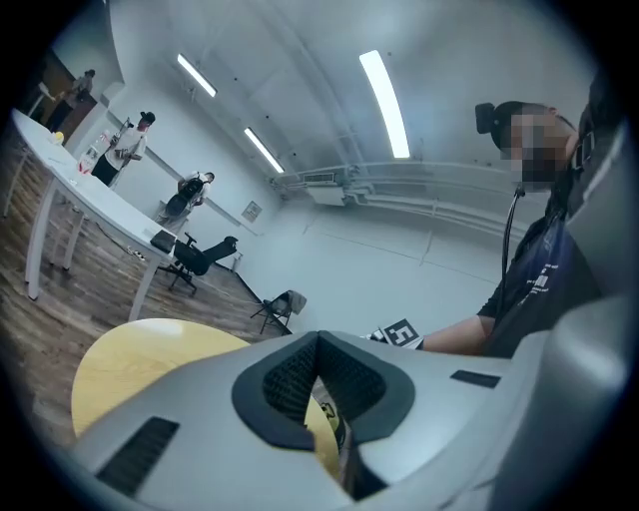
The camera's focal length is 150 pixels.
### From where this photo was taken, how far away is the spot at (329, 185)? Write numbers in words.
three hundred sixteen centimetres

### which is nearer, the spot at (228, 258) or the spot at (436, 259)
the spot at (436, 259)

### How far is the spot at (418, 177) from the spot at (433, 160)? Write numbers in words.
forty-two centimetres

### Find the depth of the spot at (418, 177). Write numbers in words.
two hundred thirty-two centimetres

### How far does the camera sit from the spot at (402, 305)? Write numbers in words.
two hundred six centimetres

